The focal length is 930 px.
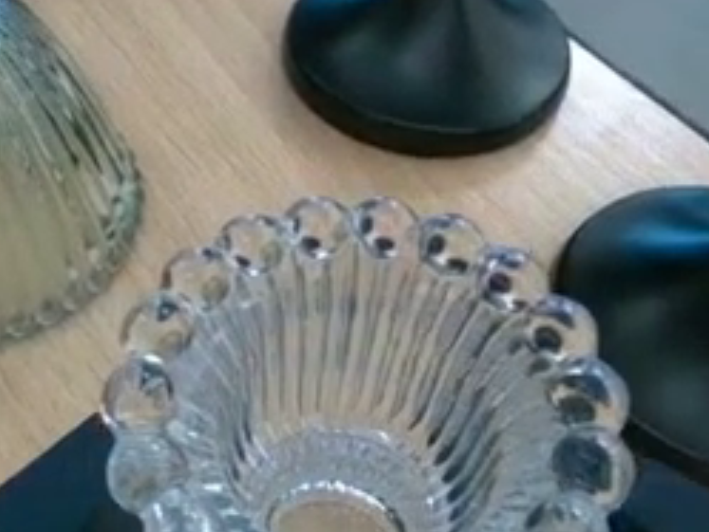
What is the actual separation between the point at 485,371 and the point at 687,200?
11.6cm

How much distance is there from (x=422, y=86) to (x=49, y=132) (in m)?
0.09

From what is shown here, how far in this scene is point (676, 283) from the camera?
6.75 inches

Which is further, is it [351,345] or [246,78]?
[246,78]

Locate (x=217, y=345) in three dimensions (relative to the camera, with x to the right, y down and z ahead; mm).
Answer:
(-13, 8, 87)

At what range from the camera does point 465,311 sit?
0.09 metres

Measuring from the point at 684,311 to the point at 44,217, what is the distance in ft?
0.38

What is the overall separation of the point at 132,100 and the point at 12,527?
0.518 feet

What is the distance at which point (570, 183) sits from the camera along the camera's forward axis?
0.21 m

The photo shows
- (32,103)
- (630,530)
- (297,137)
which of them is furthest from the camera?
(297,137)

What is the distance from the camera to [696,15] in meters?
1.93

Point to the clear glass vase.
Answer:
(348, 445)

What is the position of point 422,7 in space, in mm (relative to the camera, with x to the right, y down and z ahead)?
(15, -58, 212)

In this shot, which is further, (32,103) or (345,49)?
(345,49)

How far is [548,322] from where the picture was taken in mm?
83

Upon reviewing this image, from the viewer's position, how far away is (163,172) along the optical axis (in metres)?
0.20

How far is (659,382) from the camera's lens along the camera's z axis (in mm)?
168

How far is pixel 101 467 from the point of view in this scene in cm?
8.0
